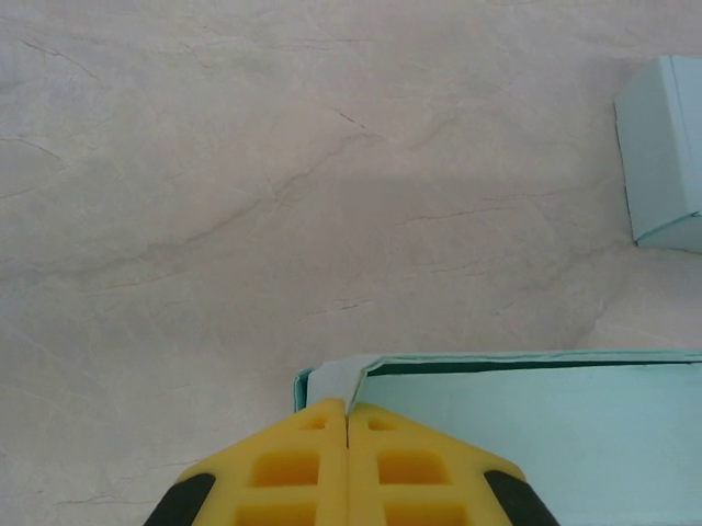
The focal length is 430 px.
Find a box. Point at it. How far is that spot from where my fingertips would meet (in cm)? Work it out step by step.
Where the fingertips would meet: pixel (348, 427), depth: about 9.3 cm
Box: pixel (659, 106), depth: about 24.1 cm
Ahead = object depth - fingertip depth = 24.1 - 9.3 = 14.8 cm
Right of the fingertips: about 17.7 cm
Down from the fingertips: about -12.4 cm
Total distance = sqrt(ahead^2 + right^2 + down^2) = sqrt(14.8^2 + 17.7^2 + (-12.4)^2) = 26.2 cm
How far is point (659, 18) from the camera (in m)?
0.311
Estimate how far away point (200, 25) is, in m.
0.267
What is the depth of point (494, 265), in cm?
24.1
